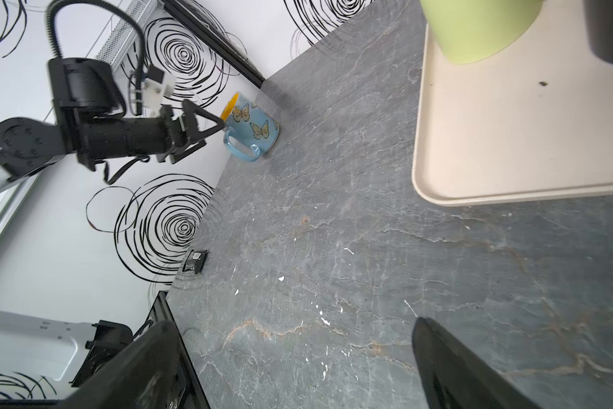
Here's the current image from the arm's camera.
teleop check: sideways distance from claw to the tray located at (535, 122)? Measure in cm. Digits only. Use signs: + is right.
18.4
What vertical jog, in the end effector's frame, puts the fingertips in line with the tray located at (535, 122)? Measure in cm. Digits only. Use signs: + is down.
-4.8
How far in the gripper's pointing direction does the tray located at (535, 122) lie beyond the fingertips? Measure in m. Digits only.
0.130
